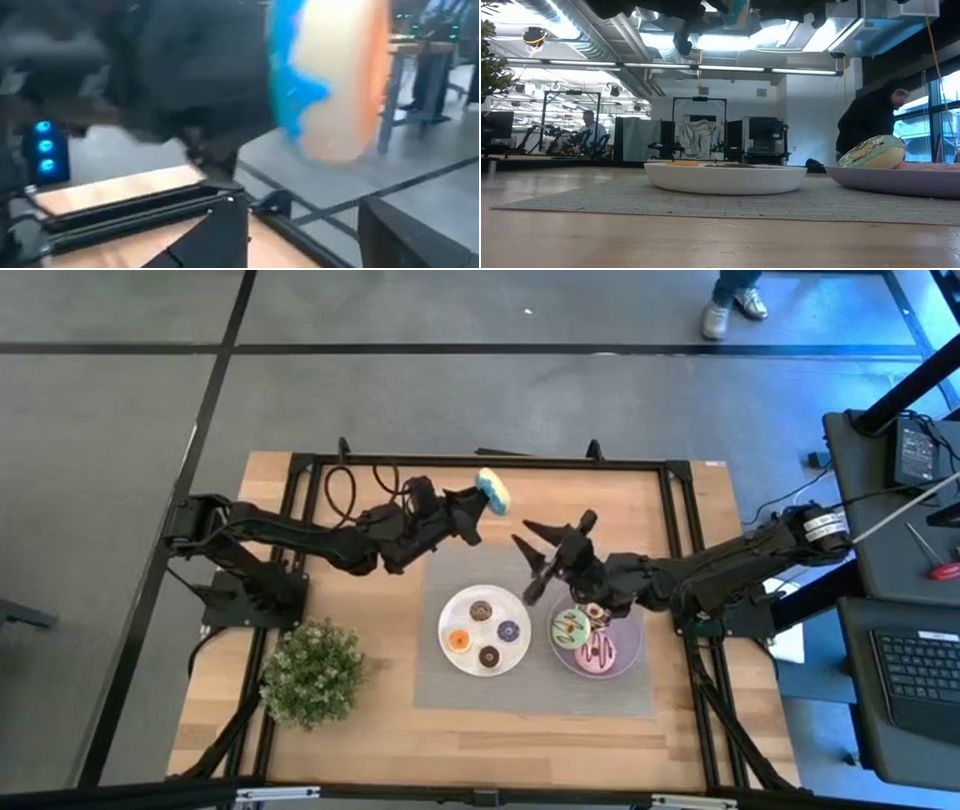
Query: What distance is the donut near (331, 33) from the robot's fingertips? Roughly is fine. Tell me briefly.
Result: It measures 55 millimeters.
